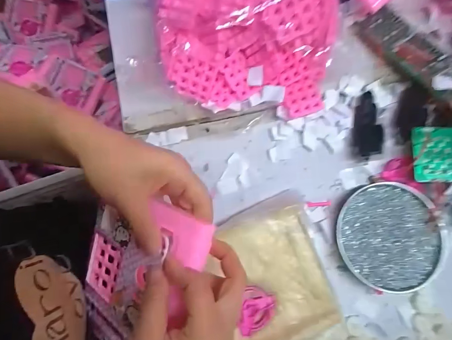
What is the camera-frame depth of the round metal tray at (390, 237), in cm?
37.2
